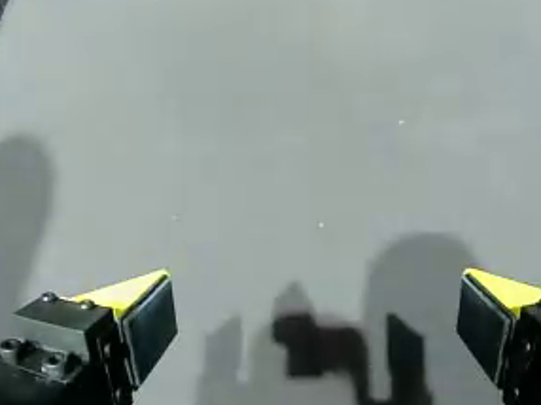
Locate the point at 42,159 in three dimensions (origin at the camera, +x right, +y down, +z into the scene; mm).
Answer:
(-197, -28, 305)

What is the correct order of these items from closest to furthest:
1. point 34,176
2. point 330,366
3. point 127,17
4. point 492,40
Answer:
point 330,366 → point 492,40 → point 34,176 → point 127,17

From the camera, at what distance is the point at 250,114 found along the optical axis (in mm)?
278

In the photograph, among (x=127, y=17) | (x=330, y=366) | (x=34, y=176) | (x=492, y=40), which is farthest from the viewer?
(x=127, y=17)

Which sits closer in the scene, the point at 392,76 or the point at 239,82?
the point at 392,76

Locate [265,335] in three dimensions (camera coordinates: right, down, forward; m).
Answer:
(-0.004, 0.081, 0.234)

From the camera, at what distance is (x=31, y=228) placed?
0.288 m

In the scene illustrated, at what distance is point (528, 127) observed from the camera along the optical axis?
0.234m

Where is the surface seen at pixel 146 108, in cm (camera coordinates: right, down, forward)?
(-9.8, -7.0, 29.8)

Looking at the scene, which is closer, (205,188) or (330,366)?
(330,366)

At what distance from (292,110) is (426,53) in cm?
11.0

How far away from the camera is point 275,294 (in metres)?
0.240

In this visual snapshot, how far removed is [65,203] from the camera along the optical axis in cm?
28.8

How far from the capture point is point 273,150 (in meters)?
0.267

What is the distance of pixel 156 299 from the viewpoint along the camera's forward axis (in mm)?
101

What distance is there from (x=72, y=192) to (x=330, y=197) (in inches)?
7.73

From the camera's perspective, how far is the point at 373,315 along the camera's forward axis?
0.225 meters

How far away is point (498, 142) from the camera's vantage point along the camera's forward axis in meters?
0.236

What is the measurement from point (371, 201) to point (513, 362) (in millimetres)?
177

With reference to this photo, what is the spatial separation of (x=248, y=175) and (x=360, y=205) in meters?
0.076

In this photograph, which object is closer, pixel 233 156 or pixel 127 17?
pixel 233 156

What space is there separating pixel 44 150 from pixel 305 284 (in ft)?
0.800
